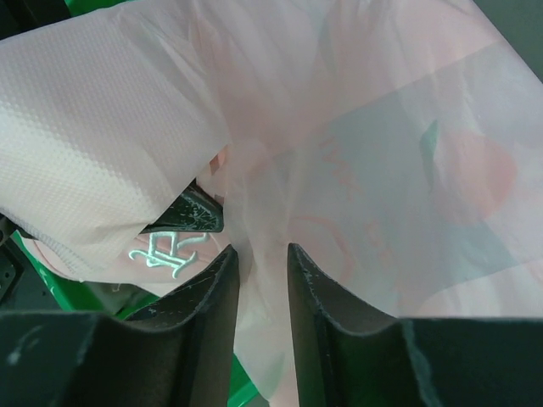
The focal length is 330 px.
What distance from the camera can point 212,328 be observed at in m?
0.07

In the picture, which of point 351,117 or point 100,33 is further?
point 351,117

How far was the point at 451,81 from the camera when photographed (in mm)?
260

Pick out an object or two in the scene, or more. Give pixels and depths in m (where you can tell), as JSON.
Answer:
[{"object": "bag", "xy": [382, 127], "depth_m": 0.273}, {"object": "cap", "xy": [102, 127]}]

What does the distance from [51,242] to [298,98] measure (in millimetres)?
225

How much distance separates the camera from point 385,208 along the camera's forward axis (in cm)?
26.9

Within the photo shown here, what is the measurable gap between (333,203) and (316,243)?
0.04 m

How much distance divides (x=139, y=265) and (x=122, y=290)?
0.344ft

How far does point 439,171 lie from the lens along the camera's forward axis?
261mm

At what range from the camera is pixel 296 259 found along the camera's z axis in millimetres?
122

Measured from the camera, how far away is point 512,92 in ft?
0.81

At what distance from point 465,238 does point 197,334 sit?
0.828 feet

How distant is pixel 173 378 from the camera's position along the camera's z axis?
5.5 cm

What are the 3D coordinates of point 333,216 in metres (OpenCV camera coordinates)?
(0.050, 0.008, 0.269)

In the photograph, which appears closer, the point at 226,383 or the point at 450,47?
the point at 226,383

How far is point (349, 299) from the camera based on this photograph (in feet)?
0.28

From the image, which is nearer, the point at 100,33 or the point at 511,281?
the point at 100,33

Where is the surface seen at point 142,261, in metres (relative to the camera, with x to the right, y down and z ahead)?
(-0.084, 0.036, 0.215)
